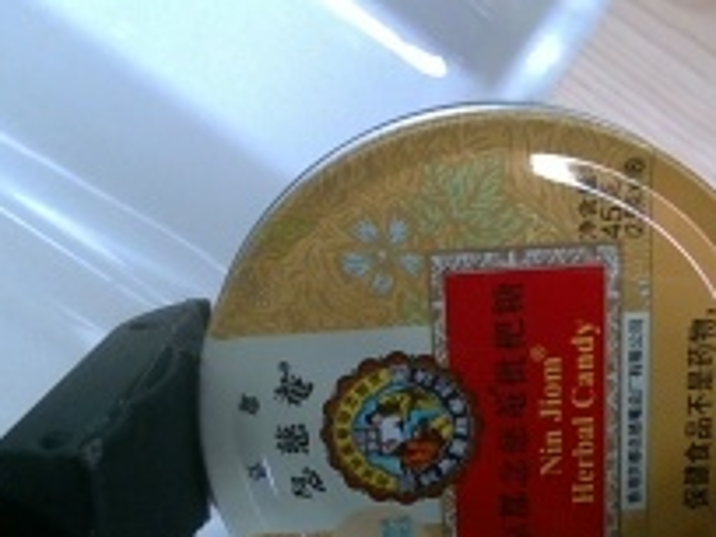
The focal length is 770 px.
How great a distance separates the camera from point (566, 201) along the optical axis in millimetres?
76

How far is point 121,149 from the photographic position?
0.267 meters

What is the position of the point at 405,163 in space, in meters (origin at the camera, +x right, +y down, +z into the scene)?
(0.005, -0.010, 0.077)

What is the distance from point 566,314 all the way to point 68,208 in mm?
229

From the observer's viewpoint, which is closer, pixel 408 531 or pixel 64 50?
pixel 408 531

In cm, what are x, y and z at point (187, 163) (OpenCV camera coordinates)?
(-5.7, -3.5, 26.6)

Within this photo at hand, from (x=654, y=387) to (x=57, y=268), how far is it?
23.8cm

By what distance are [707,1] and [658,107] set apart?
0.038m

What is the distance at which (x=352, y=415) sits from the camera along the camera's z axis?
0.263ft

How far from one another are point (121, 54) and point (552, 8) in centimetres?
14.4

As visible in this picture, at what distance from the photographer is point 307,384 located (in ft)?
0.264

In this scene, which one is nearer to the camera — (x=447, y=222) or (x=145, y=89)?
(x=447, y=222)

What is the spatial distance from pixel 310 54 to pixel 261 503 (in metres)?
0.201

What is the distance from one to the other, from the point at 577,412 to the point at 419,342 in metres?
0.018

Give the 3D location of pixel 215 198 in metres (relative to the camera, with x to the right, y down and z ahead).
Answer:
(-0.048, -0.024, 0.267)

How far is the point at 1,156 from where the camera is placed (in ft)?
0.889

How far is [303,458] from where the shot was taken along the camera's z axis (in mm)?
81

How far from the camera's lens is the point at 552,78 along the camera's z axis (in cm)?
25.5

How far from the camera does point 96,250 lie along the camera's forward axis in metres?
0.272

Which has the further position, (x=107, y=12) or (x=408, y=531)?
(x=107, y=12)

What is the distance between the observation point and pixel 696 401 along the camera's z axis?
78mm
